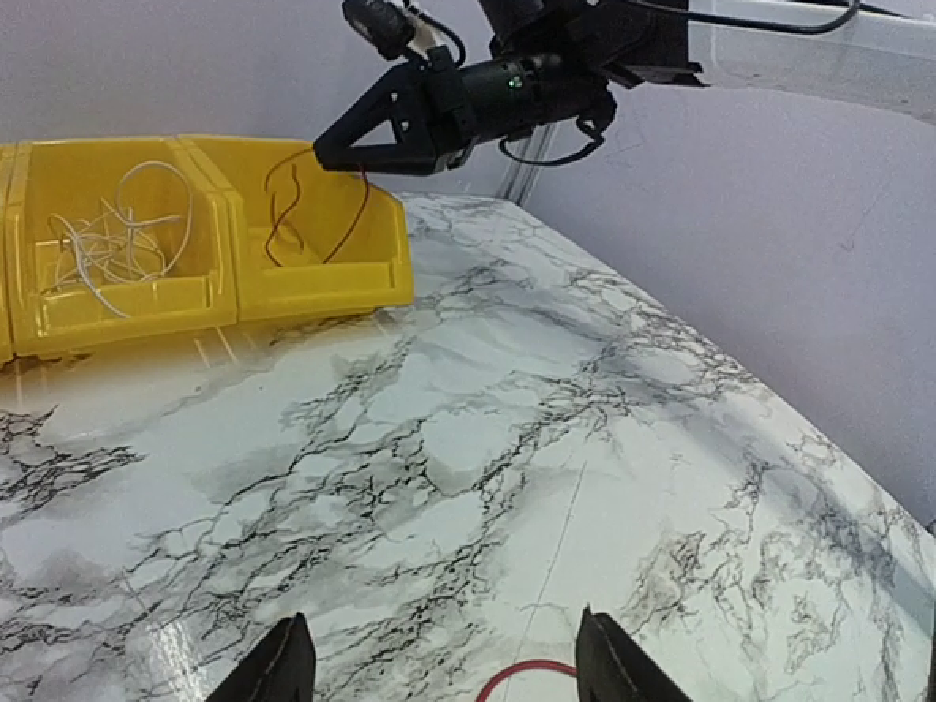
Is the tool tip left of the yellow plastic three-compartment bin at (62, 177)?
No
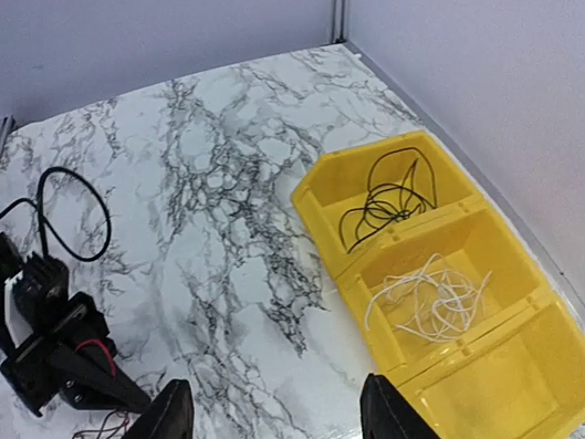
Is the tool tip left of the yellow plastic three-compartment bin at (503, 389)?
Yes
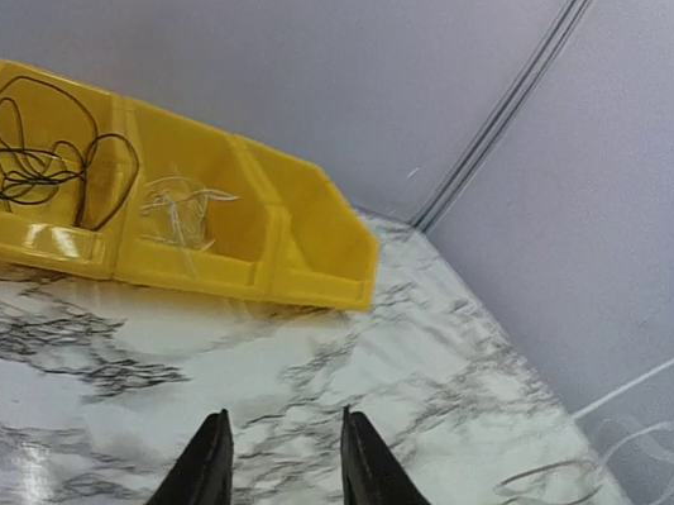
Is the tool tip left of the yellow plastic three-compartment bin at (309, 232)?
Yes
